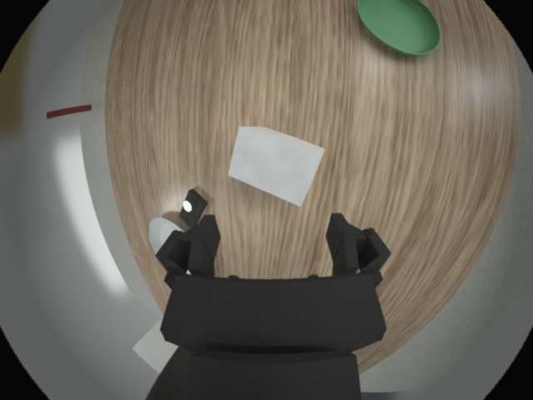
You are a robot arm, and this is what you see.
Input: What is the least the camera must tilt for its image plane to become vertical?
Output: 60°
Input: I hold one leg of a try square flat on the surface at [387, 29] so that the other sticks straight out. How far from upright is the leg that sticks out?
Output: 0°
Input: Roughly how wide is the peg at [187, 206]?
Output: 0.019 m
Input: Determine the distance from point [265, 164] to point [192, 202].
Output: 0.185 m
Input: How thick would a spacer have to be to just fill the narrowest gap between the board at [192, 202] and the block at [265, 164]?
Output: 0.114 m
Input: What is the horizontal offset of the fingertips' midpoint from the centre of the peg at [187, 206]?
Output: 0.205 m
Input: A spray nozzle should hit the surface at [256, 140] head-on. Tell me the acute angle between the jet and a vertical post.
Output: 0°
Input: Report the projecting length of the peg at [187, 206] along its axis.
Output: 0.008 m
